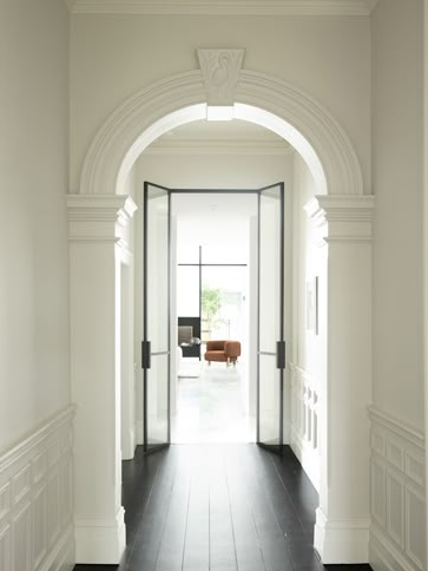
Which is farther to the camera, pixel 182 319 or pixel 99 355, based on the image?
pixel 182 319

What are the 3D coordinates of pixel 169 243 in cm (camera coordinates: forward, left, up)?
(704, 52, 49)

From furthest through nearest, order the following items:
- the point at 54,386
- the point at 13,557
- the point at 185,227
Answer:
the point at 185,227, the point at 54,386, the point at 13,557

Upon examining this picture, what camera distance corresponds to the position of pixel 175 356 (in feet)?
23.5

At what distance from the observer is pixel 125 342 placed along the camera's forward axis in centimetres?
604

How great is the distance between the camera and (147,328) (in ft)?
21.9

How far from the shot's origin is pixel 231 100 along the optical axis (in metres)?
3.73

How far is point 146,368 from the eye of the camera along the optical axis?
6602mm

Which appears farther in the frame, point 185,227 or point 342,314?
point 185,227

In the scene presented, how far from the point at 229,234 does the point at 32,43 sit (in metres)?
11.1

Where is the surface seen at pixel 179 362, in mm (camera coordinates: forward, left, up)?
(17455, 1001, -2268)

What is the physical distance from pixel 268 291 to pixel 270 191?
115 cm

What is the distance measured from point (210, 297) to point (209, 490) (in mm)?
14981

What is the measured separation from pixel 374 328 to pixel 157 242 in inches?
146

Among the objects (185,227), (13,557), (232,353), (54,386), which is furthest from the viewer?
(232,353)

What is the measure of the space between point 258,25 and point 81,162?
4.52 feet

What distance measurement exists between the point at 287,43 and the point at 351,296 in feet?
5.31

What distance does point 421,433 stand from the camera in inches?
110

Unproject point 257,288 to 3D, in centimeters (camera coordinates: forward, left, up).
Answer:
(723, -53, -4)

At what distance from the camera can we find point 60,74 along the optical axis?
3518 millimetres

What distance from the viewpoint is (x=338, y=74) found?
375cm

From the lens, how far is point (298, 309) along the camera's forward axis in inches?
256

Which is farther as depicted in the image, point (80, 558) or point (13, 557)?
point (80, 558)
